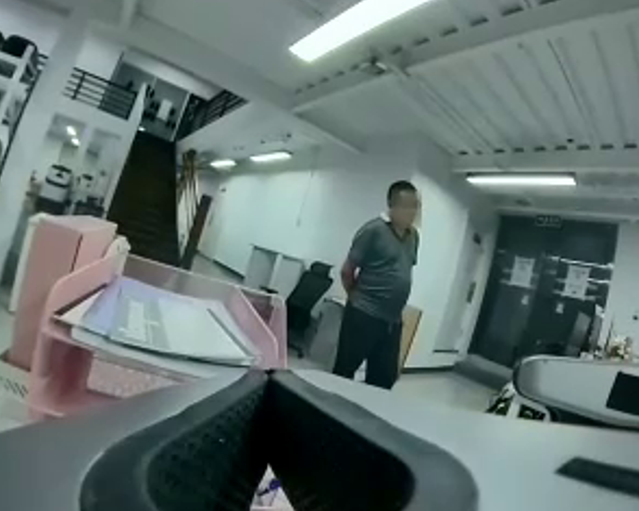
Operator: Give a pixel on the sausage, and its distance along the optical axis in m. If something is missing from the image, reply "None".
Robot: None
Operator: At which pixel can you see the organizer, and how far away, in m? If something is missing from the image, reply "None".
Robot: (61, 298), 0.27 m
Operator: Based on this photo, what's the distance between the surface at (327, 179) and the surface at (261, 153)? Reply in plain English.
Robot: The 3D distance between the surface at (327, 179) and the surface at (261, 153) comes to 1.14 m.
